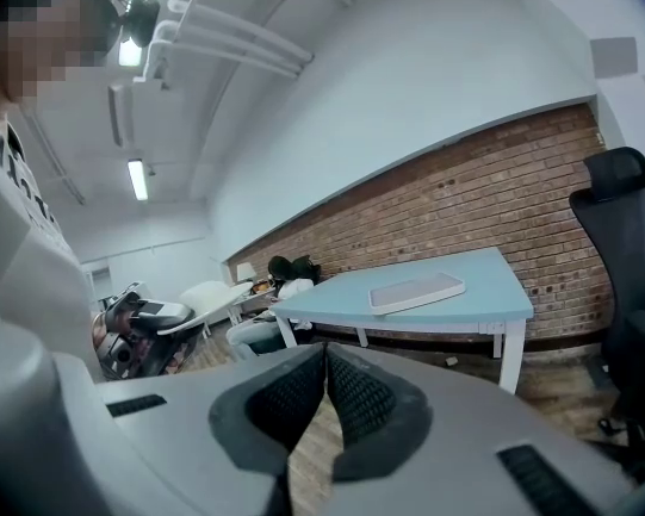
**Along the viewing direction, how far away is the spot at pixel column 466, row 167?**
about 0.82 m

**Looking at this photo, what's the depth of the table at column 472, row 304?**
about 0.39 m

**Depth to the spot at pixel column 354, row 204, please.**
about 1.44 m

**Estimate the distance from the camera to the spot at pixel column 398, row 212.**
about 1.20 m

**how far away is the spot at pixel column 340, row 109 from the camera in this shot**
about 1.14 m

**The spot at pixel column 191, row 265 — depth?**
about 3.82 m

